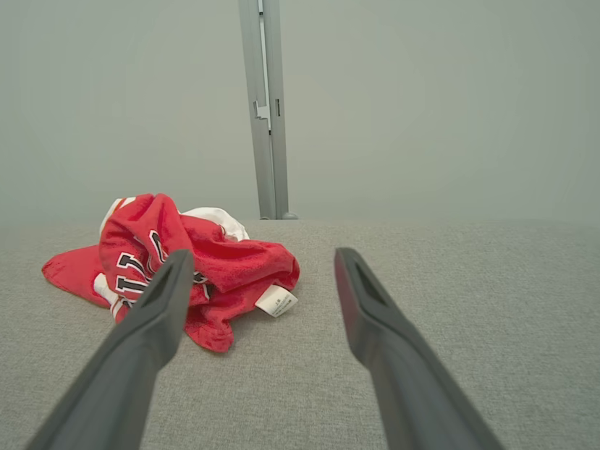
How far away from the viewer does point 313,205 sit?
853mm

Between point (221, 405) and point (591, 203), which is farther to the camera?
point (591, 203)

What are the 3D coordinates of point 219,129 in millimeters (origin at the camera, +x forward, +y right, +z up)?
(778, -178, 211)

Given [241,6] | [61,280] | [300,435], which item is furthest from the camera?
[241,6]

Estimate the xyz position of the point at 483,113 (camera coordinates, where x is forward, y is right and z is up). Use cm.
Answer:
(74.7, 35.5, 21.6)

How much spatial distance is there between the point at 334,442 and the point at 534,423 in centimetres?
12.5

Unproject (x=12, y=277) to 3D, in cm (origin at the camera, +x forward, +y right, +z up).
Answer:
(38.3, -34.6, -6.4)

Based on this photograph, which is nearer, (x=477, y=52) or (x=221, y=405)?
(x=221, y=405)

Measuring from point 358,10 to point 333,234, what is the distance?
0.466 m

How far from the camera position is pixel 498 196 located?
2.676ft

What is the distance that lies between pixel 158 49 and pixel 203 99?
136mm

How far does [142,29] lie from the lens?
0.698m

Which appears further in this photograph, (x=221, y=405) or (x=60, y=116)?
(x=60, y=116)

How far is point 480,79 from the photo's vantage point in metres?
0.721

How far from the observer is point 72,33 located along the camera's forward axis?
702 millimetres

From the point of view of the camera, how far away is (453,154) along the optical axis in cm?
78.3

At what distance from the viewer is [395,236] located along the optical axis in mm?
466

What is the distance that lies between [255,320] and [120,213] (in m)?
0.153

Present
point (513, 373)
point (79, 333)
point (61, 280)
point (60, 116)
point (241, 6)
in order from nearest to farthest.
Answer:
point (513, 373) < point (79, 333) < point (61, 280) < point (241, 6) < point (60, 116)

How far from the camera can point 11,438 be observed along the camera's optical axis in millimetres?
214

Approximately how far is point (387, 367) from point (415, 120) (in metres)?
0.756

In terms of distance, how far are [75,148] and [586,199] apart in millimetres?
1146

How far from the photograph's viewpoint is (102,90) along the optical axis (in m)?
0.750
